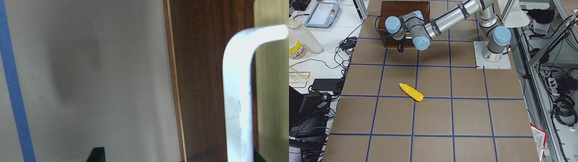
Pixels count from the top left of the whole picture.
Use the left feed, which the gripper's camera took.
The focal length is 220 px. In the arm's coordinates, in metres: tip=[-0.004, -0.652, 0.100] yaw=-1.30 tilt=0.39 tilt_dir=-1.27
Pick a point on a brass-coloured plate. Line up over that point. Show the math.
Brass-coloured plate: pixel (280, 80)
Going straight down, the gripper lands at: (130, 114)
Error right in the image ≈ 0.041 m
Error up in the image ≈ 0.055 m
Image right, in the arm's axes = (cos(yaw), sin(yaw)) = (cos(-1.30), sin(-1.30)) = (0.267, -0.964)
Image up, in the arm's axes = (-sin(yaw), cos(yaw)) = (0.964, 0.267)
Move = error right × image right + error up × image up = 0.041 × (0.267, -0.964) + 0.055 × (0.964, 0.267) = (0.064, -0.025) m
Goal = tip + move = (-0.004, -0.652) + (0.064, -0.025) = (0.060, -0.677) m
Distance to move = √(0.064² + (-0.025)²) = 0.069 m
Already lined up (within 0.02 m)? 0.069 ≥ 0.02, so no
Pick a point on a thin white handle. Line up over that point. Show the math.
Thin white handle: pixel (239, 109)
Going straight down, the gripper lands at: (130, 114)
Error right in the image ≈ 0.015 m
Error up in the image ≈ 0.042 m
Image right, in the arm's axes = (cos(yaw), sin(yaw)) = (cos(-1.30), sin(-1.30)) = (0.267, -0.964)
Image up, in the arm's axes = (-sin(yaw), cos(yaw)) = (0.964, 0.267)
Move = error right × image right + error up × image up = 0.015 × (0.267, -0.964) + 0.042 × (0.964, 0.267) = (0.044, -0.003) m
Goal = tip + move = (-0.004, -0.652) + (0.044, -0.003) = (0.040, -0.655) m
Distance to move = √(0.044² + (-0.003)²) = 0.044 m
Already lined up (within 0.02 m)? 0.044 ≥ 0.02, so no
